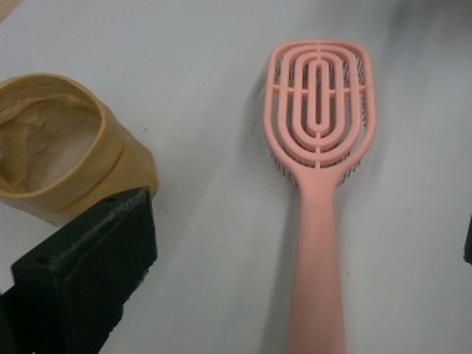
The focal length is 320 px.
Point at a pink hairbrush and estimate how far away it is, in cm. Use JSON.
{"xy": [319, 101], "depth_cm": 21.9}
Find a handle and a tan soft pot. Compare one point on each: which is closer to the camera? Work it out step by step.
Handle: pixel (317, 325), depth ≈ 15.4 cm
Tan soft pot: pixel (43, 108), depth ≈ 18.8 cm
Comparison: 15.4 < 18.8
Answer: handle
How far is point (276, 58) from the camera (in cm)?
23.0
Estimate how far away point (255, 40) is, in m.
0.287
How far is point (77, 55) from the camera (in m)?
0.287
